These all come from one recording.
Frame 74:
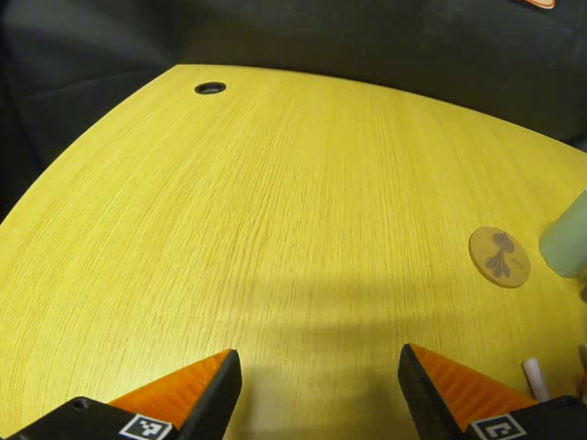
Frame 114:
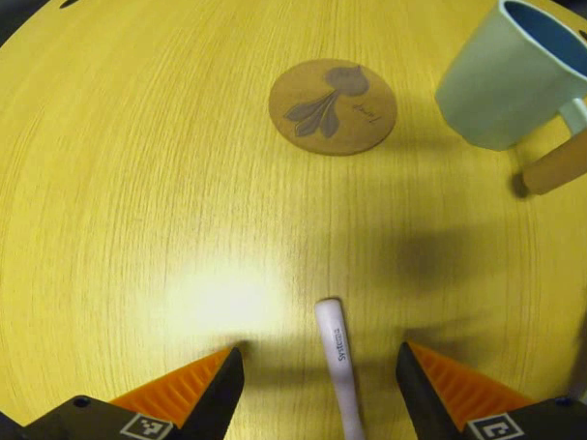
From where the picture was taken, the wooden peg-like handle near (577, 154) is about 0.102 m away.
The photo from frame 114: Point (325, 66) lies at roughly 0.187 m from the camera.
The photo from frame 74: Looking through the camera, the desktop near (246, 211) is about 0.292 m away.
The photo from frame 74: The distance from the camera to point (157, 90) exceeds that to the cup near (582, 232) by 0.246 m.
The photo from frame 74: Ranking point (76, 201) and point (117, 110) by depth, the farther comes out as point (117, 110).
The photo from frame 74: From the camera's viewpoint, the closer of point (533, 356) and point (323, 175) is point (533, 356).
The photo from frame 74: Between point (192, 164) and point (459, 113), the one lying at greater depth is point (459, 113).
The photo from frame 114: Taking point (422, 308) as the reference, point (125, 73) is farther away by 0.040 m.
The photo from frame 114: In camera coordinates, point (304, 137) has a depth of 0.174 m.
